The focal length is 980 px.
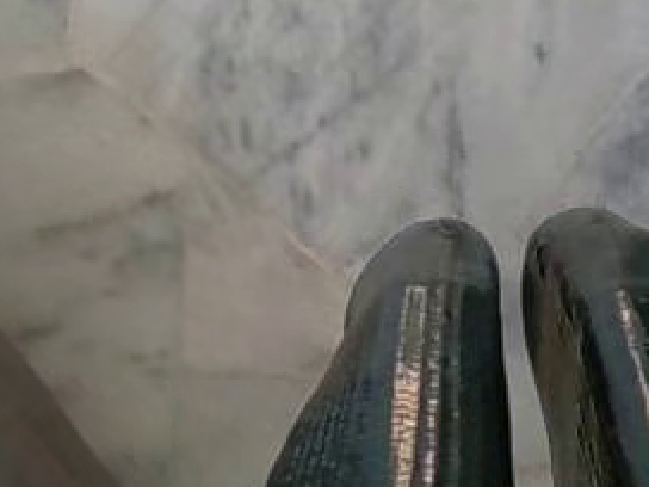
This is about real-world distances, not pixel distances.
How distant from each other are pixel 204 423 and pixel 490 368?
0.65 metres

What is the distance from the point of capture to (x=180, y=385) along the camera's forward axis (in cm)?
70.9

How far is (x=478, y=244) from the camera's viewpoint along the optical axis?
89 mm

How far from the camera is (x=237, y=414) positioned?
27.36 inches

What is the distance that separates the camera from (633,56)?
2.006ft

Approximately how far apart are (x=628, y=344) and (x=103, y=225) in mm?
687

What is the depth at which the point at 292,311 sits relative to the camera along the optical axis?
0.68m

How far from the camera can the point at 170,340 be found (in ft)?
2.33

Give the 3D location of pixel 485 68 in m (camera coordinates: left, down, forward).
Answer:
(-0.109, -0.119, 0.642)

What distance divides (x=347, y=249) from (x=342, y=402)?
60.2 centimetres

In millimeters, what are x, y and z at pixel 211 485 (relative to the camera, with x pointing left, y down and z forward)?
(77, 168, 700)

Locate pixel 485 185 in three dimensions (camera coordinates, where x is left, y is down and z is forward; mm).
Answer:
(-108, -40, 641)

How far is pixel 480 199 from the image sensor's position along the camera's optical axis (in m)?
0.64

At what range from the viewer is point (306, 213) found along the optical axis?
681mm

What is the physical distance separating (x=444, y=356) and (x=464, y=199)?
0.58 metres

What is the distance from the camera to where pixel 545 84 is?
62.9cm
